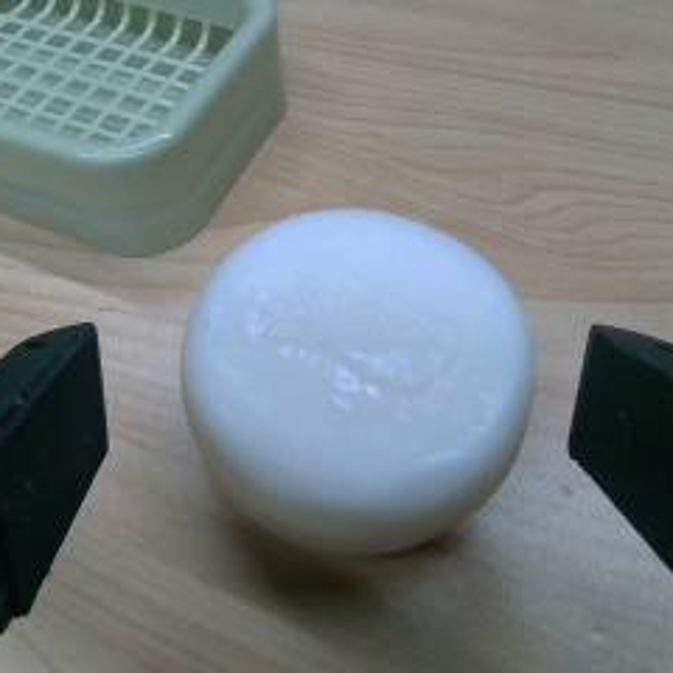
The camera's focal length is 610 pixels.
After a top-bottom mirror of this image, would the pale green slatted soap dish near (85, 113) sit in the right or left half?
Left.
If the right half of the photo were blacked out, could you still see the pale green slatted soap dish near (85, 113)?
Yes.
